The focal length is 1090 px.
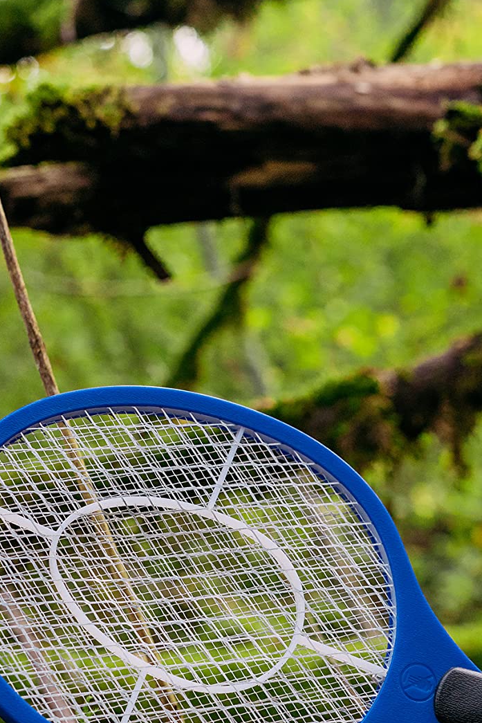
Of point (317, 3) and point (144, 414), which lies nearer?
point (144, 414)

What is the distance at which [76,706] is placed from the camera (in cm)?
151

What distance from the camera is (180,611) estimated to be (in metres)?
1.84

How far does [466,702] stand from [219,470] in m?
0.51

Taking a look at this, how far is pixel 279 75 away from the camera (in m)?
2.65

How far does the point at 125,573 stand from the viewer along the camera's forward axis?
1661mm

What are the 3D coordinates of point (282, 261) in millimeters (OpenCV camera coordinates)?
(383, -893, 9786)

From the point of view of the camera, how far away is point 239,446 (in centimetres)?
172

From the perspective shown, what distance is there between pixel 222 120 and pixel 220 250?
6121mm

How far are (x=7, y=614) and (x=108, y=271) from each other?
8514mm

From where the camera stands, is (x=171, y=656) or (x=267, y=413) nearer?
(x=171, y=656)

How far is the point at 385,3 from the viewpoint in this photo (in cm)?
1651

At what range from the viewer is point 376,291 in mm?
9828

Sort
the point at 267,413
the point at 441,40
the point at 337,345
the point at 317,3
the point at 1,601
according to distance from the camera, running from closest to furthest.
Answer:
the point at 1,601, the point at 267,413, the point at 441,40, the point at 337,345, the point at 317,3

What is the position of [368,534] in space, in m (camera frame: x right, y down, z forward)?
(0.20, 0.27, 1.70)

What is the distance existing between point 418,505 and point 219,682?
543 centimetres

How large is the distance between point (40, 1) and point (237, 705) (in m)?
3.03

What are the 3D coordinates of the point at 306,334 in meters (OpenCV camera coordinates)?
(0.37, -0.15, 6.16)

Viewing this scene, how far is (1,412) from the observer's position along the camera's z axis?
898 cm

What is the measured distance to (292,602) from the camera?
1.72 meters

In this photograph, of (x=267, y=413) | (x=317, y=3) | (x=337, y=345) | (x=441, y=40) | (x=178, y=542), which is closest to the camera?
(x=178, y=542)

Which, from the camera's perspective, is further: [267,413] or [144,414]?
[267,413]

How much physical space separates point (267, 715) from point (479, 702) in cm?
42
